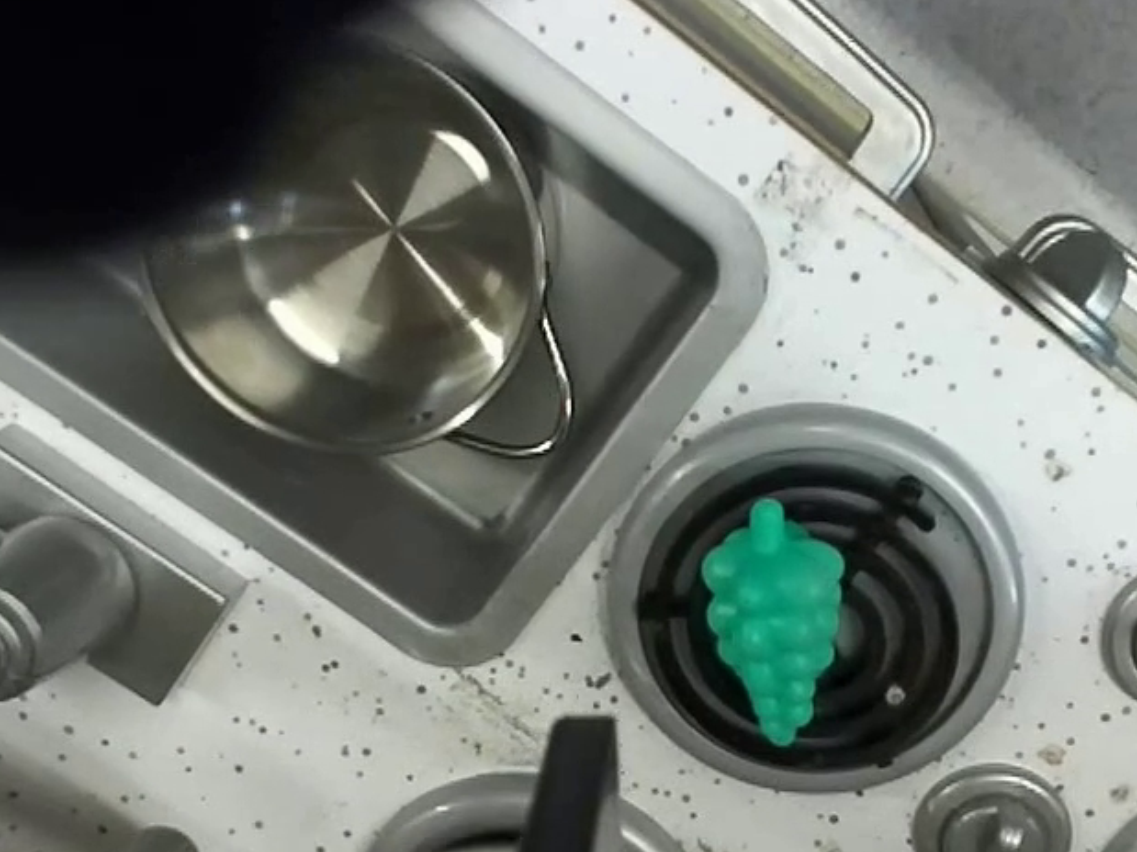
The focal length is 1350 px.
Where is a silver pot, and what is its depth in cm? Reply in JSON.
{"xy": [351, 311], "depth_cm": 45.2}
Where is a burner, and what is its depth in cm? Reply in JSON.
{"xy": [866, 480], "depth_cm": 41.0}
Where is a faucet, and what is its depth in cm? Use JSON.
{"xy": [32, 590], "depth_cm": 40.6}
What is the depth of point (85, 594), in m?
0.42
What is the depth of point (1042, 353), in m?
0.40
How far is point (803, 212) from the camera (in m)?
0.39
